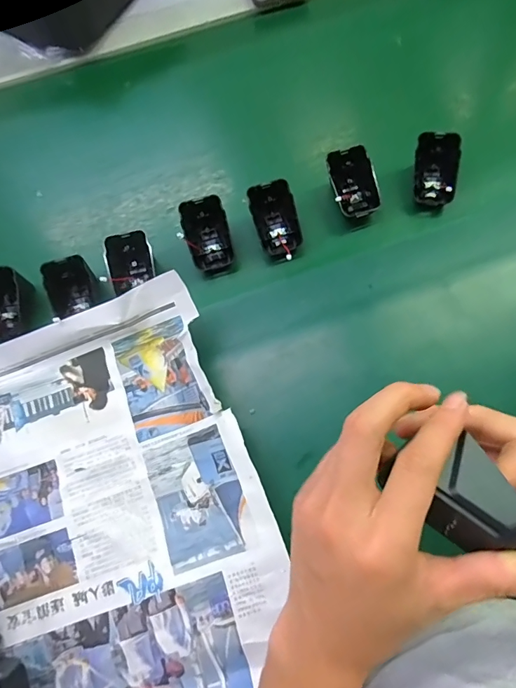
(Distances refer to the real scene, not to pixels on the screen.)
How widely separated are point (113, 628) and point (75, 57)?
66.2 centimetres

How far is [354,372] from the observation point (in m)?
0.381

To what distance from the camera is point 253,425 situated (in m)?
0.377

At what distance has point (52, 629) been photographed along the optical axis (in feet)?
1.102

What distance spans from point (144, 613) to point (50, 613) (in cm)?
8.1

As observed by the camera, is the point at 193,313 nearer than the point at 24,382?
Yes

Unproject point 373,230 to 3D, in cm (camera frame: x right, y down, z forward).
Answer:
(12.6, -12.0, 44.6)

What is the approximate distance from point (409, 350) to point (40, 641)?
0.400 m

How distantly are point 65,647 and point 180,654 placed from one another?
9.6 cm

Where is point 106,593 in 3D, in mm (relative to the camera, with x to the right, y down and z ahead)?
(-125, 208, 339)

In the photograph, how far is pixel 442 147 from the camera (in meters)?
0.423

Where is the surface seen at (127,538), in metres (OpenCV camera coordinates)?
(-0.111, 0.169, 0.354)

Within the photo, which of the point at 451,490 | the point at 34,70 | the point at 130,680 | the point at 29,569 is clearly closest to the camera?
the point at 451,490

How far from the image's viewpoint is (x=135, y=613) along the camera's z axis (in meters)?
0.328

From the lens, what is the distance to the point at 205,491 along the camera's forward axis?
0.353 m

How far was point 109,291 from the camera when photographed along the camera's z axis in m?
0.423

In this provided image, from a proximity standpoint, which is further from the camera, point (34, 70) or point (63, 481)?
point (34, 70)

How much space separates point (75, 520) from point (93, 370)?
13.4cm

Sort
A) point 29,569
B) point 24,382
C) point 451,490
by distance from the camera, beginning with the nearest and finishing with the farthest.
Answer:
point 451,490, point 29,569, point 24,382

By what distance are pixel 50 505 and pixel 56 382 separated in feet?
0.364

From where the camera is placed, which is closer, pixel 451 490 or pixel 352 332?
pixel 451 490

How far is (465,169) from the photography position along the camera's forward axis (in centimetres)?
91.3

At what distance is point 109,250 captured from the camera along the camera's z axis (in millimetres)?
425
